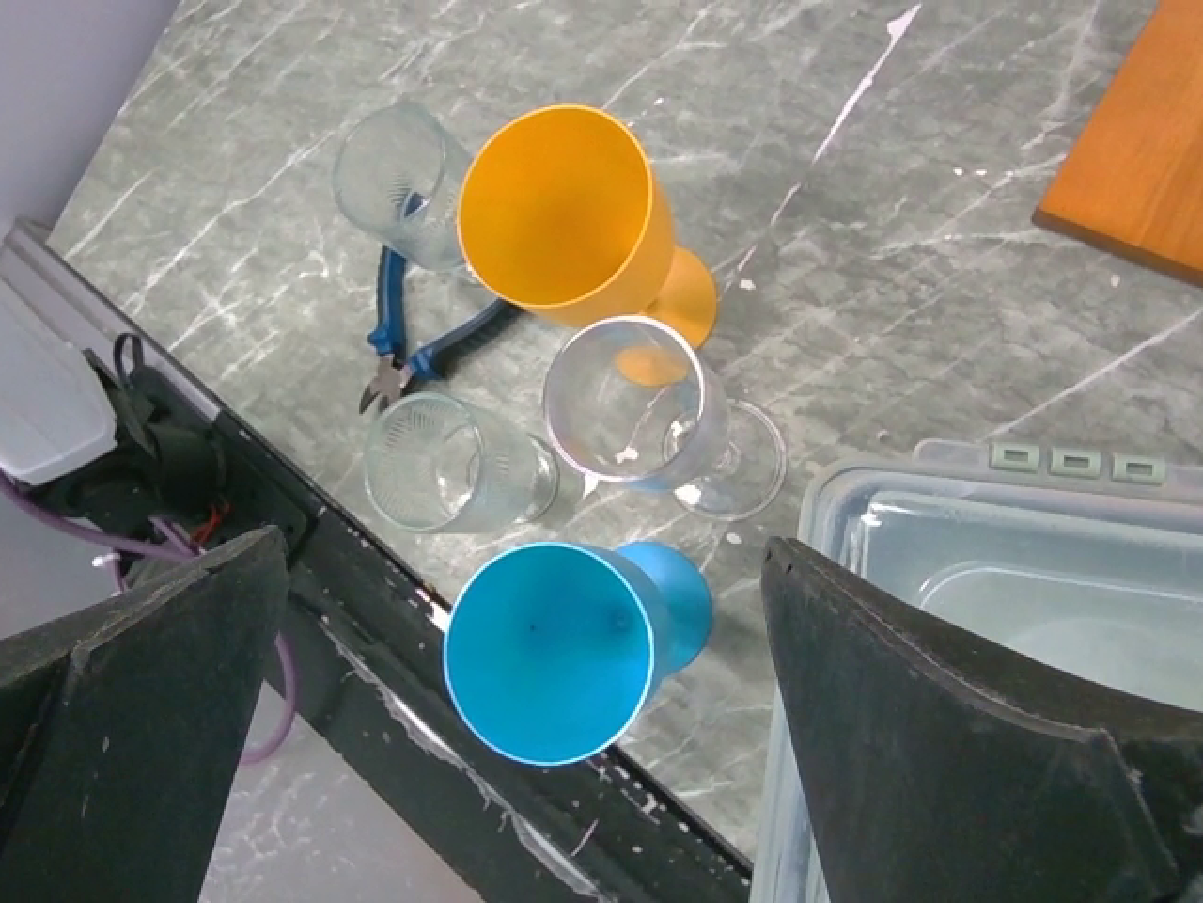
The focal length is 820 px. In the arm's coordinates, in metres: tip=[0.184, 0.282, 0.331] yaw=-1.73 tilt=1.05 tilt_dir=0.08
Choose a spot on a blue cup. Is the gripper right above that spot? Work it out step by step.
Blue cup: at (583, 619)
Going straight down, the gripper lands at: (766, 555)
Gap right in the picture ≈ -0.080 m
Gap up in the picture ≈ -0.032 m
Picture right, in the arm's axes = (cos(yaw), sin(yaw)) = (cos(-1.73), sin(-1.73)) = (-0.159, -0.987)
Picture up, in the arm's axes = (-sin(yaw), cos(yaw)) = (0.987, -0.159)
Move = gap right × picture right + gap up × picture up = -0.080 × (-0.159, -0.987) + (-0.032) × (0.987, -0.159) = (-0.019, 0.084) m
New position = tip + move = (0.184, 0.282) + (-0.019, 0.084) = (0.165, 0.366) m
Length of the move = √((-0.019)² + 0.084²) = 0.086 m
Lined up (within 0.02 m)? 0.086 ≥ 0.02, so no
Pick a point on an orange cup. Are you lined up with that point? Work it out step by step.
Orange cup: at (566, 217)
Going straight down, the gripper lands at: (766, 555)
Gap right in the picture ≈ -0.073 m
Gap up in the picture ≈ 0.159 m
Picture right, in the arm's axes = (cos(yaw), sin(yaw)) = (cos(-1.73), sin(-1.73)) = (-0.159, -0.987)
Picture up, in the arm's axes = (-sin(yaw), cos(yaw)) = (0.987, -0.159)
Move = gap right × picture right + gap up × picture up = -0.073 × (-0.159, -0.987) + 0.159 × (0.987, -0.159) = (0.169, 0.047) m
New position = tip + move = (0.184, 0.282) + (0.169, 0.047) = (0.353, 0.329) m
Length of the move = √(0.169² + 0.047²) = 0.175 m
Lined up (within 0.02 m)? 0.175 ≥ 0.02, so no
